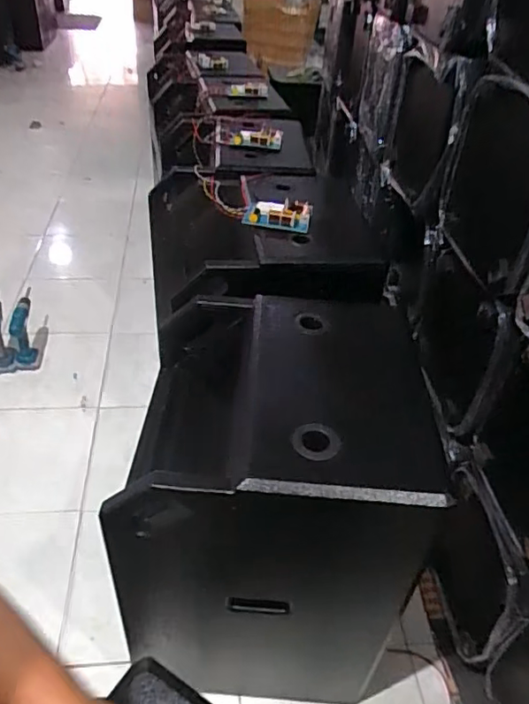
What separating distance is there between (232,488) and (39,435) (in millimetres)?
1100

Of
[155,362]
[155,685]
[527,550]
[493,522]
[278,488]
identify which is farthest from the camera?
[155,362]

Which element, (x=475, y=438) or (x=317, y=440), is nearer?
(x=317, y=440)

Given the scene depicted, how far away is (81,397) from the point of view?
5.760ft

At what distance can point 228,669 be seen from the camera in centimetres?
107.5

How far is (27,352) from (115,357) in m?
0.31

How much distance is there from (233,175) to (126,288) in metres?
1.04

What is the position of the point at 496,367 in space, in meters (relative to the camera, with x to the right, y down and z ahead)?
(0.473, 0.033, 1.121)

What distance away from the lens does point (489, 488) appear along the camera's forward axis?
1173 mm

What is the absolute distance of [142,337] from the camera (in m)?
1.99

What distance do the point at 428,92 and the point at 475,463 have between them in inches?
33.70

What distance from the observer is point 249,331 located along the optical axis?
1.06 meters

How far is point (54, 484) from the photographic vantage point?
149.6 cm

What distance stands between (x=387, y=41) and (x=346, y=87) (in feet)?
2.33

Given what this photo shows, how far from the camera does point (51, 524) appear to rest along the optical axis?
4.464 feet

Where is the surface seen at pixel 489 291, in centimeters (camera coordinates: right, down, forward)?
(43.9, -11.7, 107.5)

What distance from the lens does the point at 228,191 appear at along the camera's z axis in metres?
1.42

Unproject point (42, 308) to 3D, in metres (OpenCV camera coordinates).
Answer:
(-0.886, -0.173, 2.171)

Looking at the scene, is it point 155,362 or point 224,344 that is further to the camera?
point 155,362

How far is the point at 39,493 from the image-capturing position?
58.03 inches

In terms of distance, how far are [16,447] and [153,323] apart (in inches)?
26.09

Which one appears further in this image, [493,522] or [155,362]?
[155,362]

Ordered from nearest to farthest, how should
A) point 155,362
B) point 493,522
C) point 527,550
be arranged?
point 527,550 < point 493,522 < point 155,362
